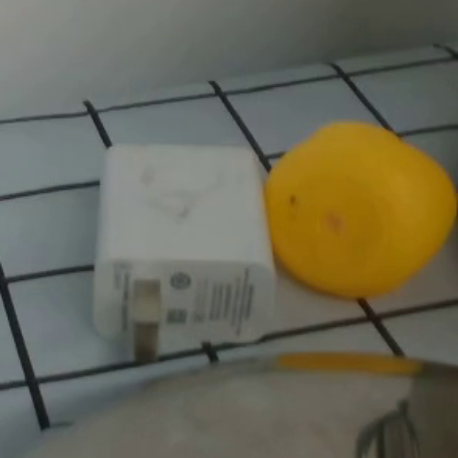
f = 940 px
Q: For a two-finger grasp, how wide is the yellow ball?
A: 5.5 centimeters
